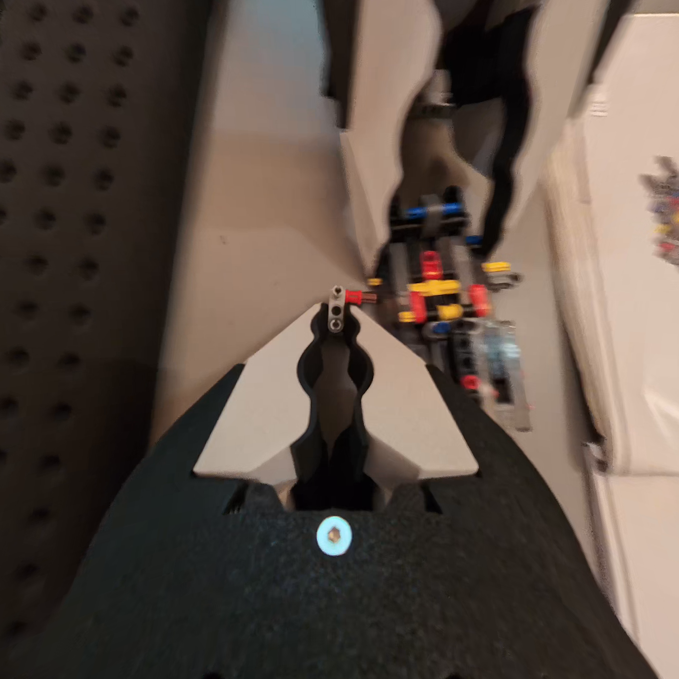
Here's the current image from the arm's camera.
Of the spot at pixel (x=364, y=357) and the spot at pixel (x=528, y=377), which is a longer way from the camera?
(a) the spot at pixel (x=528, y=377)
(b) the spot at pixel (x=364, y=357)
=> a
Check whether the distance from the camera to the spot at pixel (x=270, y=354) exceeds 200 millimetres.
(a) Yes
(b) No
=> b
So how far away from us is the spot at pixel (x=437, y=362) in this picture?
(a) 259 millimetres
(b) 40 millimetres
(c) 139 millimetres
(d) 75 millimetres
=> c
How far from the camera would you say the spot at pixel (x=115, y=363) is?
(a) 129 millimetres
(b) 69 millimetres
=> a
